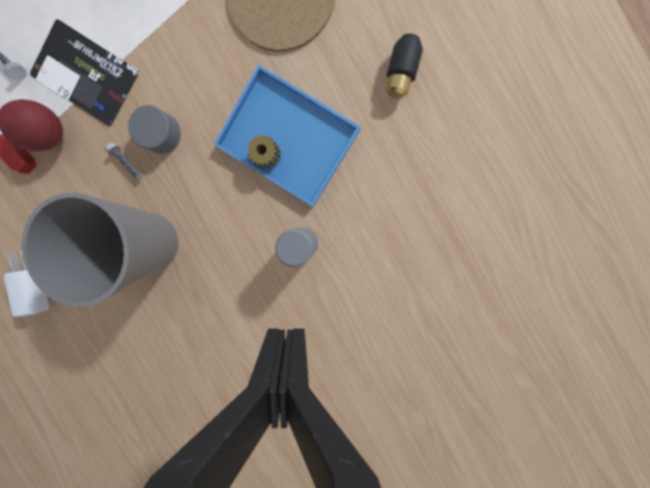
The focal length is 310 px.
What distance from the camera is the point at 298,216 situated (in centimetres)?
26.1

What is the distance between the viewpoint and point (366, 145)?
25.4 centimetres

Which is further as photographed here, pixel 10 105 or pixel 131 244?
pixel 10 105

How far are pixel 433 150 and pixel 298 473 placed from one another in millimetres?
302

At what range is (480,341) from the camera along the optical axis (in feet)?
0.85

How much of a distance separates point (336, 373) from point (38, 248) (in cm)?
23.7

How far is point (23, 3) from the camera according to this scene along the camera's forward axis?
0.855ft

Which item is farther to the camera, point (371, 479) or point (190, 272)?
point (190, 272)

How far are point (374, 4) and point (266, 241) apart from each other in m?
0.20

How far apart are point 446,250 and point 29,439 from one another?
427 mm

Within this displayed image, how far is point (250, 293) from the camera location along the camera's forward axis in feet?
0.88

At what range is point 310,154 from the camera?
25.4cm

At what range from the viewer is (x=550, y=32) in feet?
0.79

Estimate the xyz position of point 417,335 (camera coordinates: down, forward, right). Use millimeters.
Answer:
(76, 263, 77)

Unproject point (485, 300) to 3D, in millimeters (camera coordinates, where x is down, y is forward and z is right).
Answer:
(45, 257, 131)

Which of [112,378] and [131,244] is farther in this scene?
[112,378]

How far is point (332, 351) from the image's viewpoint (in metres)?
0.27
